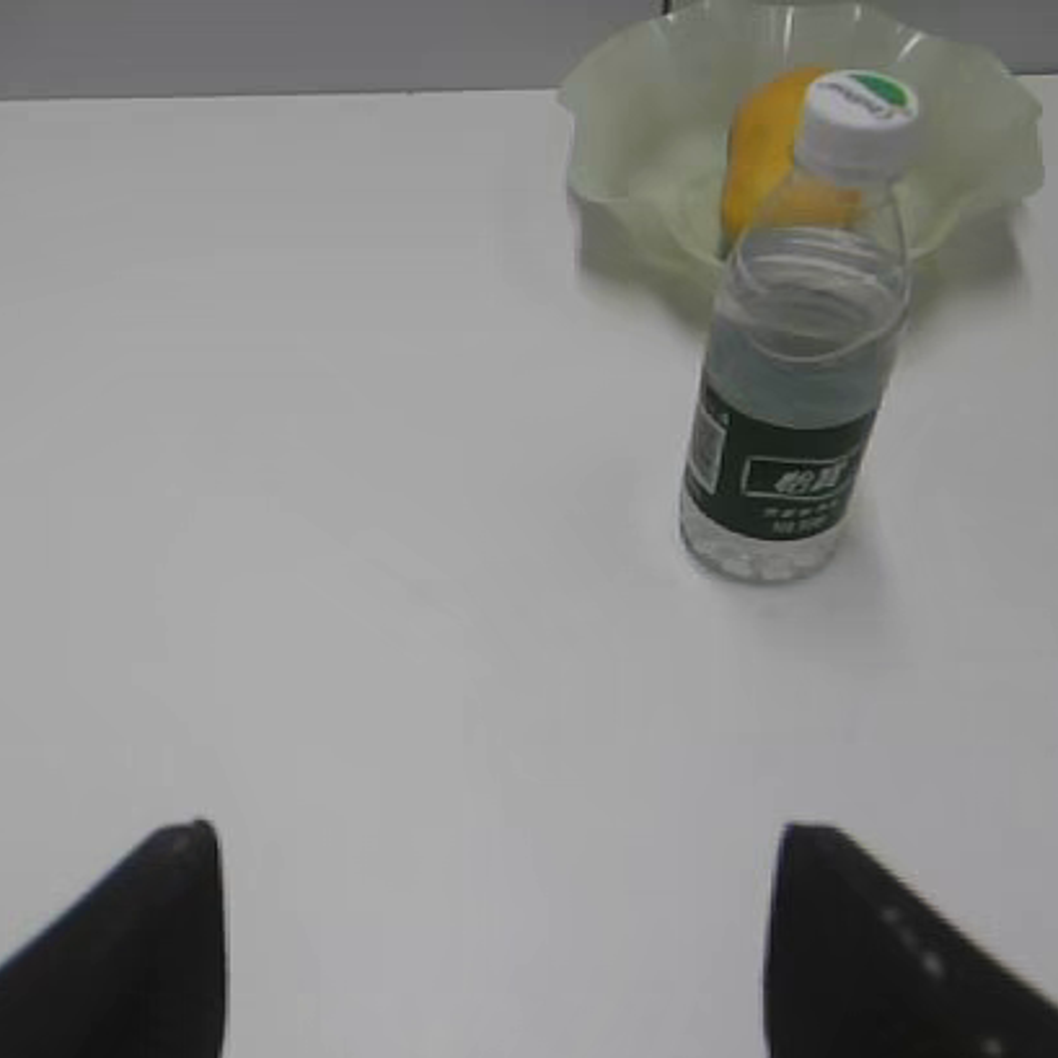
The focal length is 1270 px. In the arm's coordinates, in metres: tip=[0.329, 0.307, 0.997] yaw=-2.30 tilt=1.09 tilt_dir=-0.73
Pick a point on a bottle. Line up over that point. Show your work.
Bottle: at (790, 389)
Going straight down, the gripper lands: below the image
Error right in the image ≈ 0.094 m
Error up in the image ≈ 0.242 m
Image right, in the arm's axes = (cos(yaw), sin(yaw)) = (cos(-2.30), sin(-2.30)) = (-0.666, -0.746)
Image up, in the arm's axes = (-sin(yaw), cos(yaw)) = (0.746, -0.666)
Move = error right * image right + error up * image up = 0.094 * (-0.666, -0.746) + 0.242 * (0.746, -0.666) = (0.118, -0.231) m
Goal = tip + move = (0.329, 0.307) + (0.118, -0.231) = (0.447, 0.076) m
Distance to move = sqrt(0.118^2 + (-0.231)^2) = 0.259 m
Already lined up (within 0.02 m)? 0.259 >= 0.02, so no
